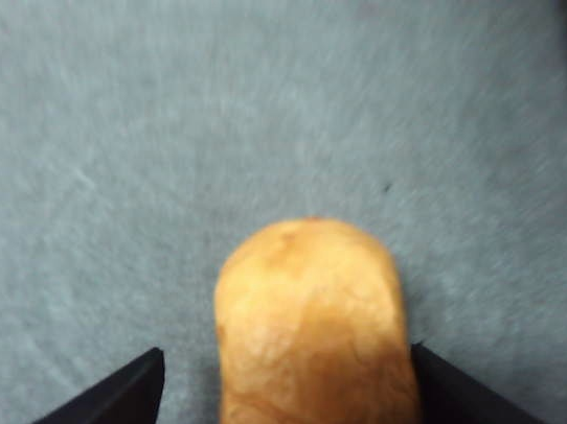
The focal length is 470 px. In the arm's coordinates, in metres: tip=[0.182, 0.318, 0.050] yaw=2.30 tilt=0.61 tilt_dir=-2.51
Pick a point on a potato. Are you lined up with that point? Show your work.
Potato: at (321, 402)
Going straight down, the gripper lands at: (290, 362)
Error right in the image ≈ 0.004 m
Error up in the image ≈ -0.008 m
Image right, in the arm's axes = (cos(yaw), sin(yaw)) = (cos(2.30), sin(2.30)) = (-0.666, 0.746)
Image up, in the arm's axes = (-sin(yaw), cos(yaw)) = (-0.746, -0.666)
Move = error right × image right + error up × image up = 0.004 × (-0.666, 0.746) + (-0.008) × (-0.746, -0.666) = (0.003, 0.008) m
Goal = tip + move = (0.182, 0.318) + (0.003, 0.008) = (0.185, 0.326) m
Distance to move = √(0.003² + 0.008²) = 0.009 m
Lined up (within 0.02 m)? 0.009 < 0.02, so yes
